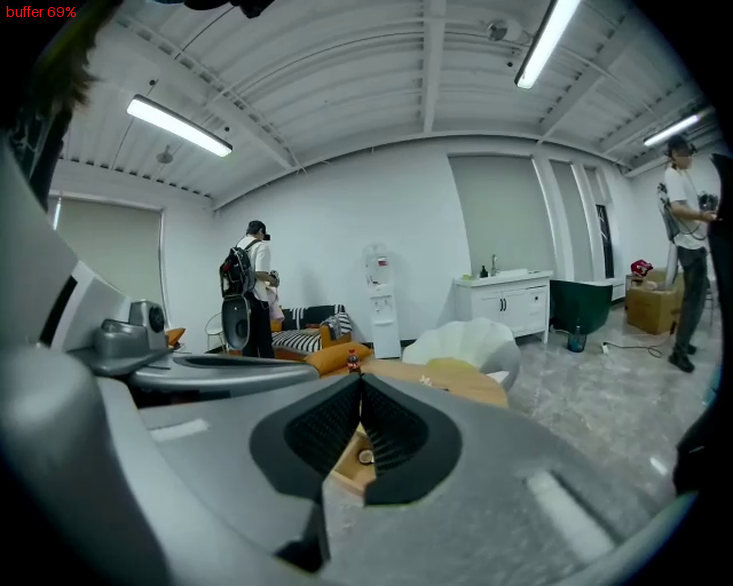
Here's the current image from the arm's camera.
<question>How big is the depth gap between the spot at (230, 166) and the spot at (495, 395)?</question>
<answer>1.34 meters</answer>
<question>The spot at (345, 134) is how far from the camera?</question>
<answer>1.78 meters</answer>
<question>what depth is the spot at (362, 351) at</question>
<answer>0.97 meters</answer>
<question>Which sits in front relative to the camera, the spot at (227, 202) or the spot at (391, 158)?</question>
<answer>The spot at (391, 158)</answer>
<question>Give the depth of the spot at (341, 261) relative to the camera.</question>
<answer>2.18 meters</answer>
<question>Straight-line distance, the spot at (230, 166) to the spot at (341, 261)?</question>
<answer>2.22 meters</answer>
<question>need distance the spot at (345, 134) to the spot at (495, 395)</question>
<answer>2.81 meters</answer>
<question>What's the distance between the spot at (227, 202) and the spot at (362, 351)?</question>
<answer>3.39 meters</answer>
